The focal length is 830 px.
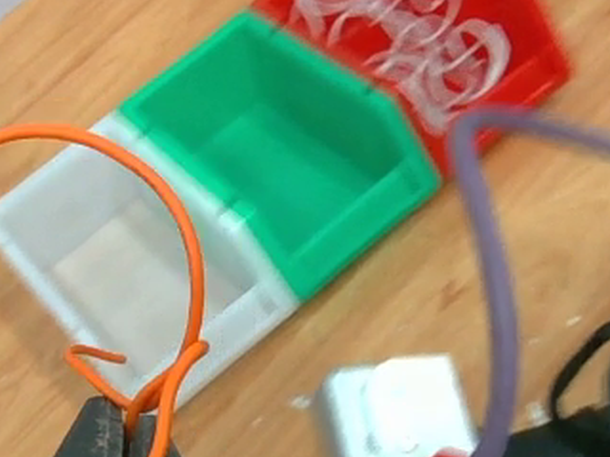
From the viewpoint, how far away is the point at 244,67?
0.62 meters

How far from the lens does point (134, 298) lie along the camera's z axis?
565 millimetres

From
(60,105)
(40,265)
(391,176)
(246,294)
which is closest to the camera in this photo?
(246,294)

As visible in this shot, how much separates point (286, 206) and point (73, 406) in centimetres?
20.4

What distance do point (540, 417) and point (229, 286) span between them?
0.673 feet

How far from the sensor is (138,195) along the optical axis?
60.4cm

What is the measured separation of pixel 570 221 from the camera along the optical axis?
56.3 centimetres

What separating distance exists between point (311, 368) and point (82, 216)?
0.20m

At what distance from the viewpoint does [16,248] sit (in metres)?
0.51

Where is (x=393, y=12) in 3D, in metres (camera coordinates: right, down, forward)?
(0.057, -0.150, 0.625)

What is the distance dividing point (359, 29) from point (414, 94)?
0.246ft

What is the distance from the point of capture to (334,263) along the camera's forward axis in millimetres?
527

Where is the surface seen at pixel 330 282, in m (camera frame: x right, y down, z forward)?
(0.015, 0.036, 0.557)

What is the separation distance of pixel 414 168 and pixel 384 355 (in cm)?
11.8

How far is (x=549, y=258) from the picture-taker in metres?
0.55

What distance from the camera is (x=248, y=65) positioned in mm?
618

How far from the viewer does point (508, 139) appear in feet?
1.99

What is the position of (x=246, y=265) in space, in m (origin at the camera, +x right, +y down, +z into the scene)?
(-0.037, 0.023, 0.510)

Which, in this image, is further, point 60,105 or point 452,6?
point 60,105

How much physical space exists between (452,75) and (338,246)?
6.04 inches

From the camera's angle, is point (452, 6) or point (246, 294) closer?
point (246, 294)

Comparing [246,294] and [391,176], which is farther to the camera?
[391,176]

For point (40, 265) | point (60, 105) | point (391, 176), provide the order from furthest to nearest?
point (60, 105), point (40, 265), point (391, 176)
